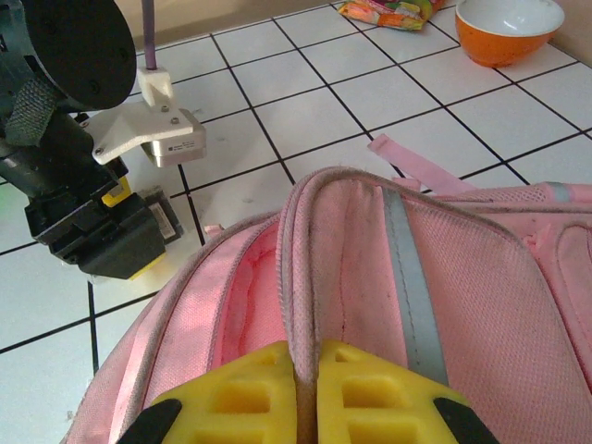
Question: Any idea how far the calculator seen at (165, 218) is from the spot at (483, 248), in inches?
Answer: 10.4 in.

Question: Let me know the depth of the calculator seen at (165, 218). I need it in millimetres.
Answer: 334 mm.

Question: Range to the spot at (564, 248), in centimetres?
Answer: 22.3 cm.

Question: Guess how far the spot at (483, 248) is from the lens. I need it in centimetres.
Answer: 17.5 cm.

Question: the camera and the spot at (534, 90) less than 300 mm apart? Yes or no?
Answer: No.

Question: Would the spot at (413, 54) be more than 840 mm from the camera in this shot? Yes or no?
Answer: No.

